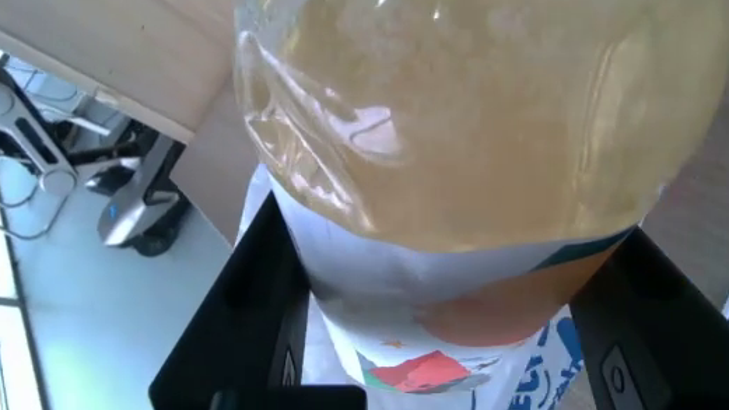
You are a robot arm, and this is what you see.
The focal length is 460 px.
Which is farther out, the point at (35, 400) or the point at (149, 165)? the point at (35, 400)
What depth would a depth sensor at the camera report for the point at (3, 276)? 7.8ft
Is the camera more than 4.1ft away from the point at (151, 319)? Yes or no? yes
